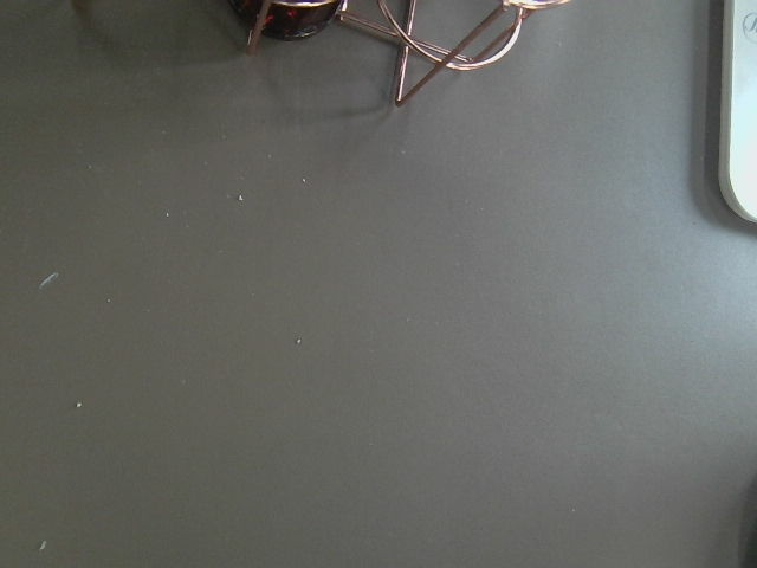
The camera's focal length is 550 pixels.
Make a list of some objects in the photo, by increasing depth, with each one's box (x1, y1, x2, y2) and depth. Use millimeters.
- copper wire candle holder: [247, 0, 570, 106]; 266 mm
- white plastic device: [719, 0, 757, 222]; 427 mm

